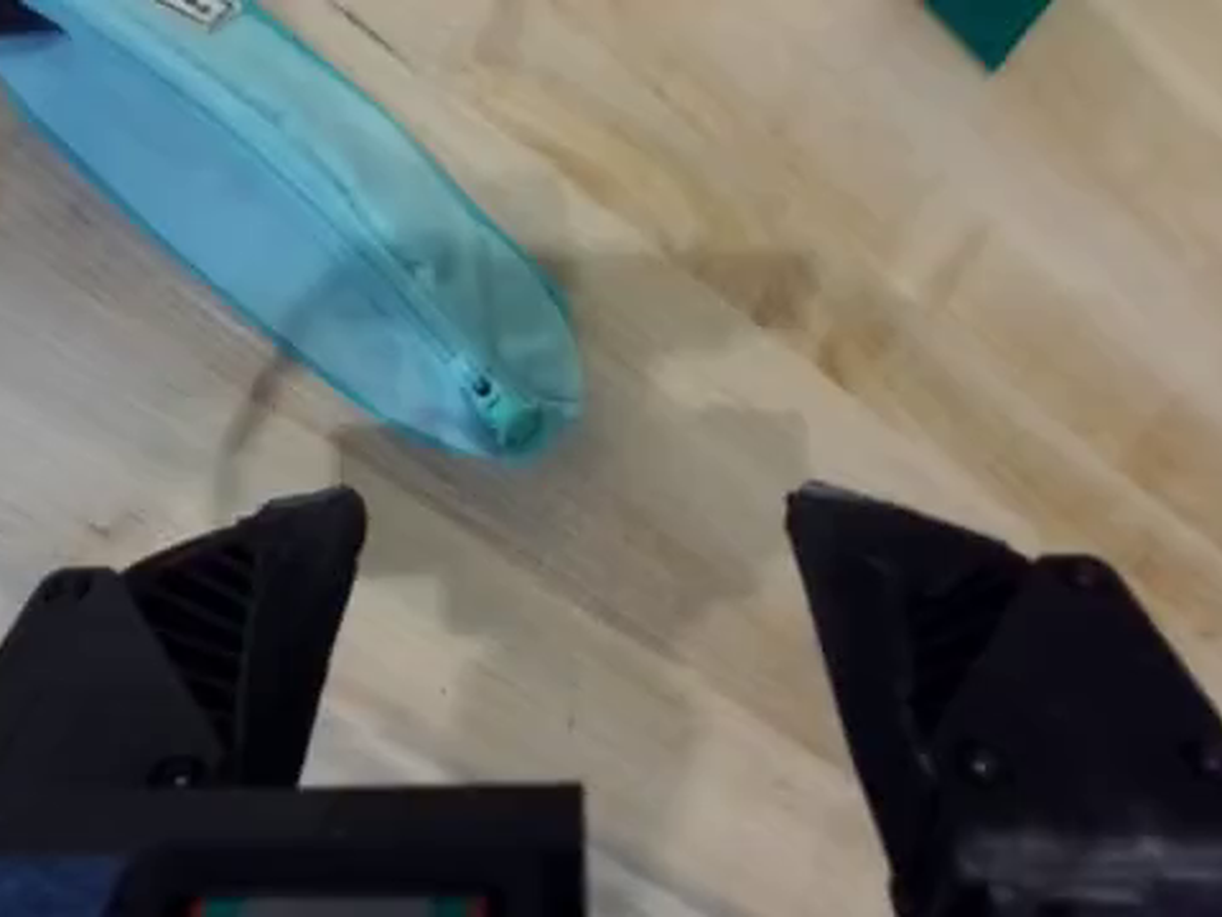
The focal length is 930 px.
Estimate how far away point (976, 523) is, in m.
0.410
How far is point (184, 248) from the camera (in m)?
0.311
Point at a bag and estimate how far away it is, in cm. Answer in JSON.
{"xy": [253, 207], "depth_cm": 27.3}
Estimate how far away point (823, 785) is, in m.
0.421
